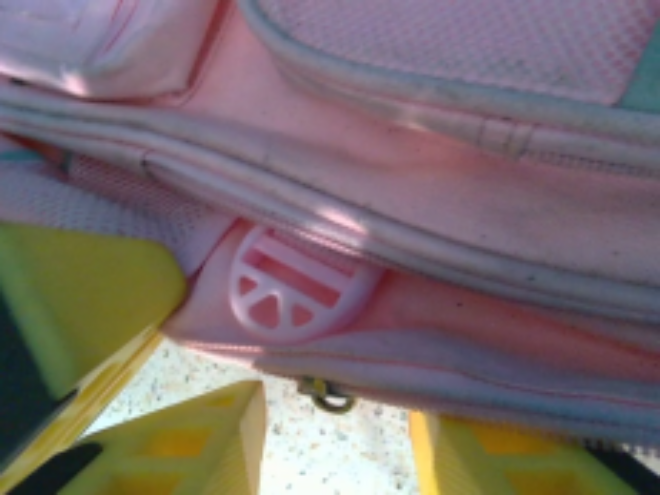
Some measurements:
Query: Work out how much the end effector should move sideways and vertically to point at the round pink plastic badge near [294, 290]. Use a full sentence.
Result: Before approaching the round pink plastic badge near [294, 290], the arm must first move 0.009 m to the left and 0.028 m up.
